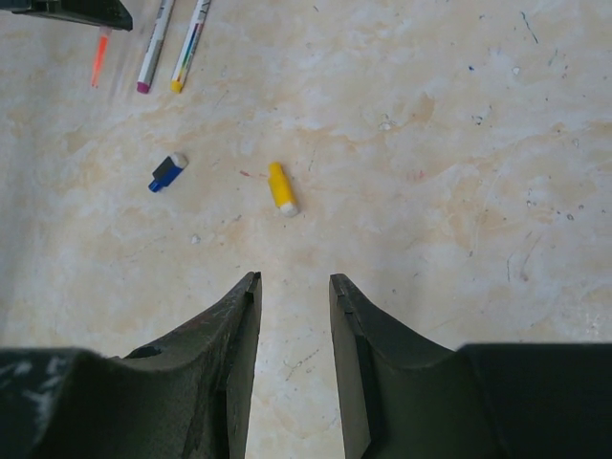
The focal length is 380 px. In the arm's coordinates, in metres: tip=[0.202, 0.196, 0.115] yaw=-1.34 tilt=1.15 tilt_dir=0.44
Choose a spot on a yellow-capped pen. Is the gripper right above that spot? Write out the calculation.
Yellow-capped pen: at (285, 201)
Where the gripper would land: (366, 297)
Gap right in the picture ≈ -0.051 m
Gap up in the picture ≈ 0.066 m
Picture right, in the arm's axes = (cos(yaw), sin(yaw)) = (cos(-1.34), sin(-1.34)) = (0.229, -0.973)
Picture up, in the arm's axes = (-sin(yaw), cos(yaw)) = (0.973, 0.229)
Move = gap right × picture right + gap up × picture up = -0.051 × (0.229, -0.973) + 0.066 × (0.973, 0.229) = (0.053, 0.065) m
Goal = tip + move = (0.202, 0.196) + (0.053, 0.065) = (0.255, 0.261) m
Length of the move = √(0.053² + 0.065²) = 0.084 m
Lined up (within 0.02 m)? 0.084 ≥ 0.02, so no
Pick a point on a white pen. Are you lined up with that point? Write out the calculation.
White pen: at (151, 56)
Where the gripper would land: (366, 297)
Gap right in the picture ≈ -0.192 m
Gap up in the picture ≈ 0.225 m
Picture right, in the arm's axes = (cos(yaw), sin(yaw)) = (cos(-1.34), sin(-1.34)) = (0.229, -0.973)
Picture up, in the arm's axes = (-sin(yaw), cos(yaw)) = (0.973, 0.229)
Move = gap right × picture right + gap up × picture up = -0.192 × (0.229, -0.973) + 0.225 × (0.973, 0.229) = (0.175, 0.238) m
Goal = tip + move = (0.202, 0.196) + (0.175, 0.238) = (0.377, 0.434) m
Length of the move = √(0.175² + 0.238²) = 0.295 m
Lined up (within 0.02 m)? 0.295 ≥ 0.02, so no
